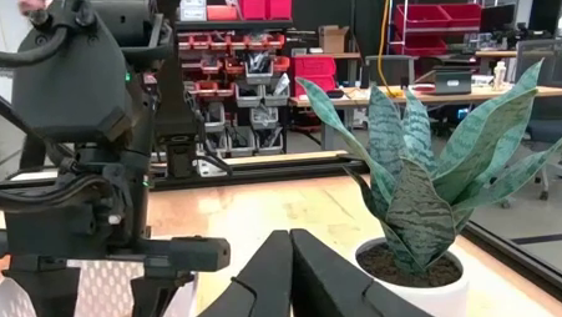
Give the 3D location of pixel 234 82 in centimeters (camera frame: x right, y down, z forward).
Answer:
(-26.8, -42.7, 230.0)

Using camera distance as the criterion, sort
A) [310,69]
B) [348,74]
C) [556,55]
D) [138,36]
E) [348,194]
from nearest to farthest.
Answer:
[138,36], [348,194], [310,69], [556,55], [348,74]

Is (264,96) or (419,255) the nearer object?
(419,255)

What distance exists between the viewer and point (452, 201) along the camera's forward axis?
298 millimetres

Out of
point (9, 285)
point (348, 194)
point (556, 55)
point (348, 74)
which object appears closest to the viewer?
point (9, 285)

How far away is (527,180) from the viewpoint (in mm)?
262

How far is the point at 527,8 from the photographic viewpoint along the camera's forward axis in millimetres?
4726

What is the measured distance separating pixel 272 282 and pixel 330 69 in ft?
8.666

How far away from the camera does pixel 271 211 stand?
1.992 ft

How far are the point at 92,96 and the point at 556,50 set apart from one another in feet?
11.376

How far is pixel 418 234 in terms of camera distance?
0.300m

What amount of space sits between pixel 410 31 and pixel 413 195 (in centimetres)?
440.9

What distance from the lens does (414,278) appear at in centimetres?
31.9

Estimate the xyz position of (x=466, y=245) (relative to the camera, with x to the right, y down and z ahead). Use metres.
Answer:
(0.226, 0.107, 0.507)

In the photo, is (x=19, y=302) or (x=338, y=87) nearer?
(x=19, y=302)

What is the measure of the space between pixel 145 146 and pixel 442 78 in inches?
104.00

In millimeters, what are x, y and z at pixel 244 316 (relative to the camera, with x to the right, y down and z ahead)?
(-6, 24, 60)

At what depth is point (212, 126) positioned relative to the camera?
226.8 cm

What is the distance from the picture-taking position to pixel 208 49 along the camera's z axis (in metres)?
2.274

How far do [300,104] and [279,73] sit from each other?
0.730 feet

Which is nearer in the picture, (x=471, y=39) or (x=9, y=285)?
(x=9, y=285)

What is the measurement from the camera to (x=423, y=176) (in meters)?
0.254

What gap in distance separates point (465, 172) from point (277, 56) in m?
2.131
